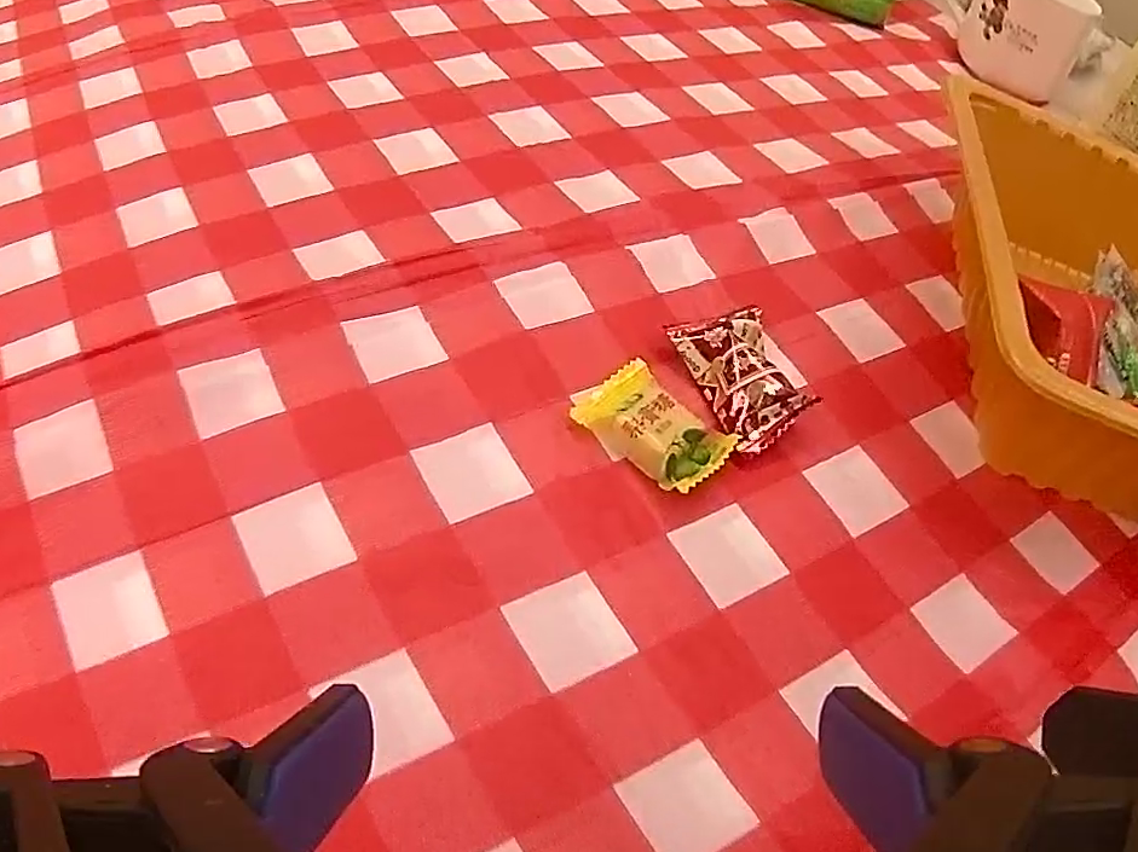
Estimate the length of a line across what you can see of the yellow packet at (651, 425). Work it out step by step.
Actual size ≈ 4.5 cm
Endpoints: (600, 384), (711, 474)
Size in the image = sqrt((711 - 600)^2 + (474 - 384)^2) = 143 px
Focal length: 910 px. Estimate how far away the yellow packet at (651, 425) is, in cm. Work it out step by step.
Depth = focal length * actual size / size in the image = 910 * 4.5 / 143 = 28.6 cm
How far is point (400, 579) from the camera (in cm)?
24.1
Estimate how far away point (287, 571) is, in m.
0.235
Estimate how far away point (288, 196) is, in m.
0.327
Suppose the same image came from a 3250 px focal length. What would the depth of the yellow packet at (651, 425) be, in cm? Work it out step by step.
Depth = focal length * actual size / size in the image = 3250 * 4.5 / 143 = 102.3 cm
